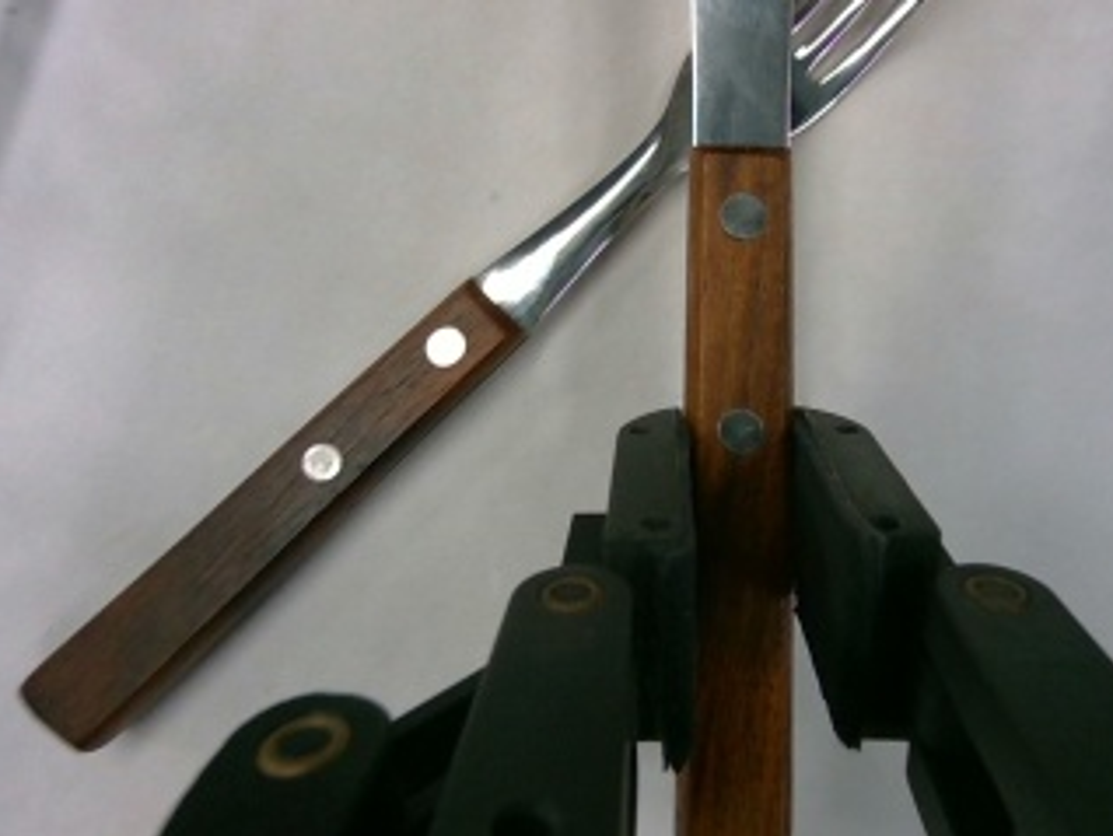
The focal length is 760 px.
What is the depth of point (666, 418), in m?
0.094
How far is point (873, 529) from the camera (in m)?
0.070
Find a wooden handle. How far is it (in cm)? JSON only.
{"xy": [166, 620], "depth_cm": 11.9}
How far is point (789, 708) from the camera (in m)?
0.089
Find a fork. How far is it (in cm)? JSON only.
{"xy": [99, 680], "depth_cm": 11.9}
